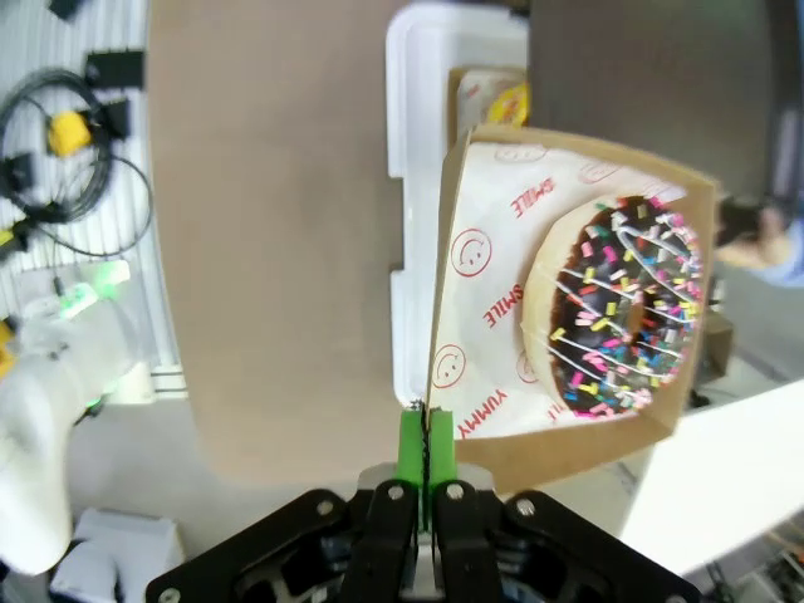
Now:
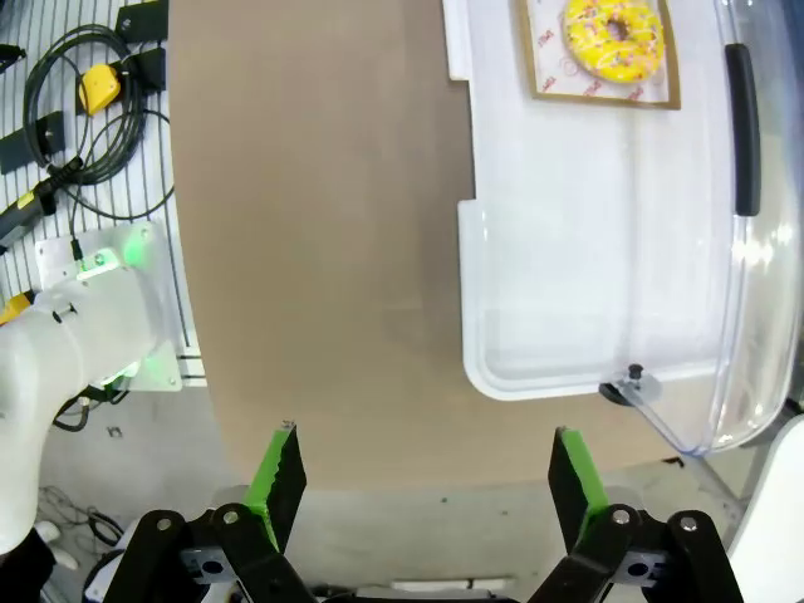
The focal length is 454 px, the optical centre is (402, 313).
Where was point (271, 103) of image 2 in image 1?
[241, 185]
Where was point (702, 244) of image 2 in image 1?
hidden
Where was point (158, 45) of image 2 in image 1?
[123, 94]
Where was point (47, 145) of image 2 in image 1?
[16, 182]
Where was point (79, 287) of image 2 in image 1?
[67, 324]
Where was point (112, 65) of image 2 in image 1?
[81, 114]
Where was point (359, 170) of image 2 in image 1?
[313, 242]
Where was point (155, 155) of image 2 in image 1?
[125, 199]
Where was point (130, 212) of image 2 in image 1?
[104, 250]
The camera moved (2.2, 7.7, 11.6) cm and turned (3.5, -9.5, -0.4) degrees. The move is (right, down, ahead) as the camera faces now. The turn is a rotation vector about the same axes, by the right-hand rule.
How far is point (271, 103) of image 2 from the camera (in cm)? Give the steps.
In image 1: (241, 185)
Lens distortion: too large to triangulate
Estimated depth ≈ 35.8 cm
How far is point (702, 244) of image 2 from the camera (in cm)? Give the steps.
In image 1: hidden, so can't triangulate
Estimated depth ≈ 37.7 cm
